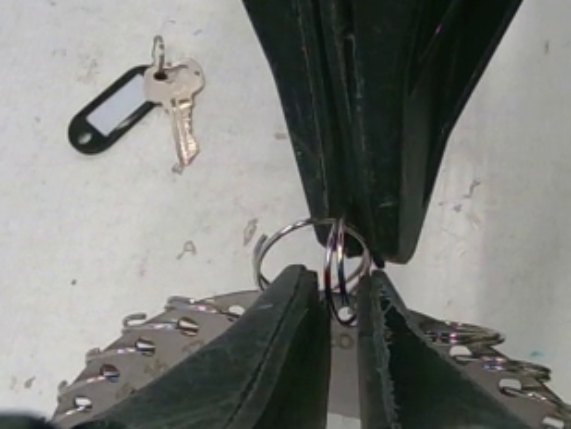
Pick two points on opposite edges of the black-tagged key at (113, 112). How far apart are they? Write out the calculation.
Real span ≈ 3.7 cm
Endpoints: (73, 147), (142, 88)
Apparent span = √((142 - 73)² + (147 - 88)²) = 91 px
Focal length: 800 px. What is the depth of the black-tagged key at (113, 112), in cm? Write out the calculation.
Depth = focal length · real span / apparent span = 800 · 3.7 / 91 = 32.5 cm
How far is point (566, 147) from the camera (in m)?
0.28
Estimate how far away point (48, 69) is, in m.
0.36
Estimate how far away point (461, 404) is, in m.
0.08
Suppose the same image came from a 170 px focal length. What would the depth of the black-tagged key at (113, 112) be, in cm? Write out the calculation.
Depth = focal length · real span / apparent span = 170 · 3.7 / 91 = 6.9 cm
